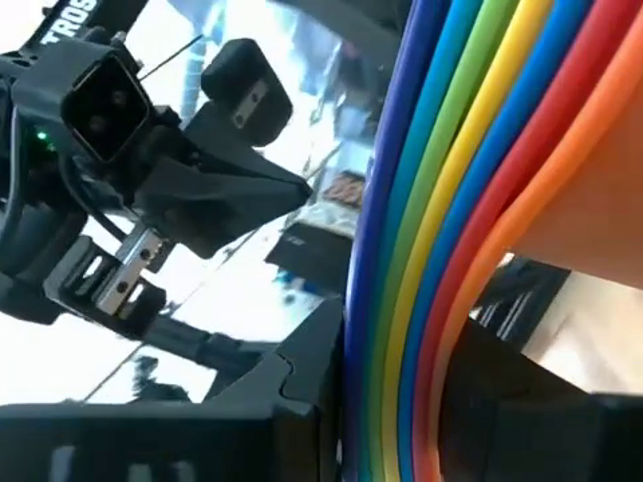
camera range to the spot at pixel (264, 320) - 3898 mm
the spot at pixel (241, 383) distance from viewpoint - 65 mm
straight-line distance the spot at pixel (264, 320) to the spot at pixel (401, 244) - 3927 mm
3D dist the spot at pixel (411, 340) to the spot at pixel (58, 55) - 235 mm
depth offset the spot at pixel (58, 55) relative to the spot at pixel (512, 391) - 160 mm
the spot at pixel (241, 383) distance from the spot at pixel (98, 83) - 209 mm
